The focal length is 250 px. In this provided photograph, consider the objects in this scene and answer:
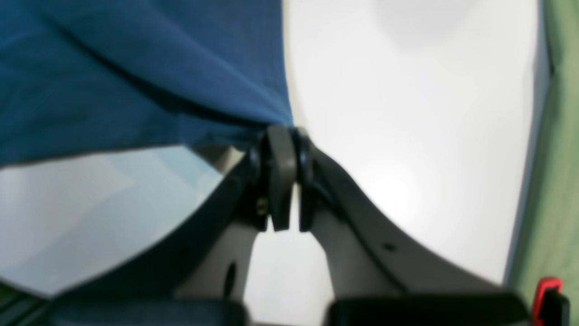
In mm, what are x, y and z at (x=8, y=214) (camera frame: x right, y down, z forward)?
(-173, 32, 149)

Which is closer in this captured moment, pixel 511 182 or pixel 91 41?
pixel 91 41

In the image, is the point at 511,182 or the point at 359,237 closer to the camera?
the point at 359,237

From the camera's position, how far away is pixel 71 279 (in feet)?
0.512

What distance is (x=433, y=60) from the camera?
0.188 metres

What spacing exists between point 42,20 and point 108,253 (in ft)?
0.473

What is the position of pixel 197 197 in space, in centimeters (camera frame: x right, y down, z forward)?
(-6.2, 2.3, 16.6)

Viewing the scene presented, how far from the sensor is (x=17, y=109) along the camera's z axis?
0.458 feet

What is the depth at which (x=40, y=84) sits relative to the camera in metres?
0.142

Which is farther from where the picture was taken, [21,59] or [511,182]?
[511,182]

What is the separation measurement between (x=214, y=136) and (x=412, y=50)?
15.8 cm

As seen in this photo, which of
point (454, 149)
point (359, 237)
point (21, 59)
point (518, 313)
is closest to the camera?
point (518, 313)

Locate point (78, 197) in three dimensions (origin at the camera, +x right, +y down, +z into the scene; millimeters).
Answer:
(-134, 22, 155)

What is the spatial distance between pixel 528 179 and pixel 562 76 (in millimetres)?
89

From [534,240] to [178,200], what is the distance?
11.16 inches

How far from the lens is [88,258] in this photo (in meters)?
0.157

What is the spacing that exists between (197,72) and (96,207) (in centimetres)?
10.7

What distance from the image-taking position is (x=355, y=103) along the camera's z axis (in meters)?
0.180

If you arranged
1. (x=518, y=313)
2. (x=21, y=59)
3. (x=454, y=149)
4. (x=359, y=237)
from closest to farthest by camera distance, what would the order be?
(x=518, y=313) → (x=359, y=237) → (x=21, y=59) → (x=454, y=149)

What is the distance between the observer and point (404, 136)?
0.614 feet

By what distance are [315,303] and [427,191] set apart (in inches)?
4.69

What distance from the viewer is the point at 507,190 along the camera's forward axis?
0.200m

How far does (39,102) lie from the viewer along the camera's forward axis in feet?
0.463
